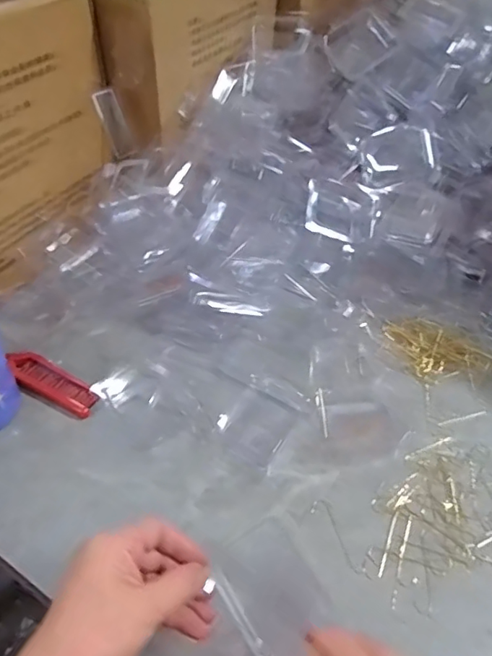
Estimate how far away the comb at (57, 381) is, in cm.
51.0
